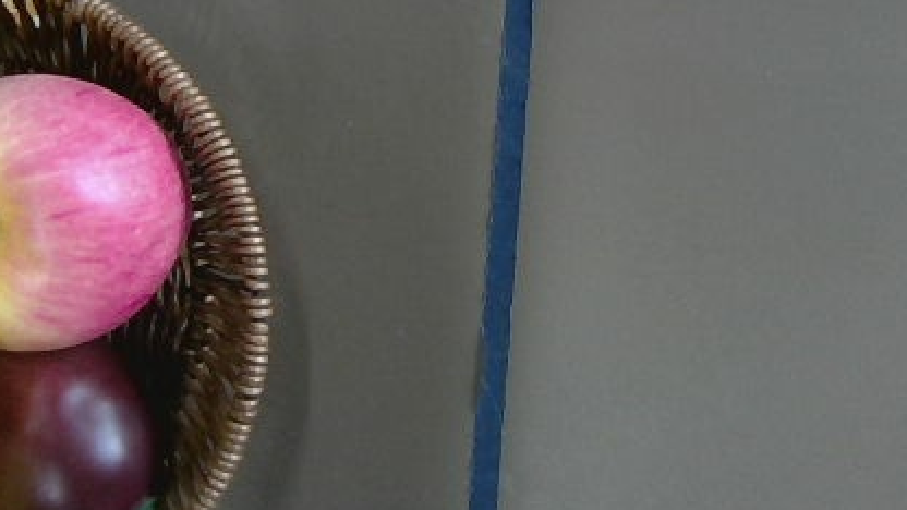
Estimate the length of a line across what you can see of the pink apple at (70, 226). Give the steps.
Actual size ≈ 7.9 cm
Edges: (53, 75), (83, 341)
Size in the image = √((83 − 53)² + (341 − 75)²) = 268 px
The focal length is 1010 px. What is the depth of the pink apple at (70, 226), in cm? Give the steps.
Distance from the camera = focal length × actual size / size in the image = 1010 × 7.9 / 268 = 29.8 cm
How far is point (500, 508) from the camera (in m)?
0.35
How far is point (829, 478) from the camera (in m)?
0.34
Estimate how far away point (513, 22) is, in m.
0.35
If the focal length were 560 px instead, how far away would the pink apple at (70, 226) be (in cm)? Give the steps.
Distance from the camera = focal length × actual size / size in the image = 560 × 7.9 / 268 = 16.5 cm
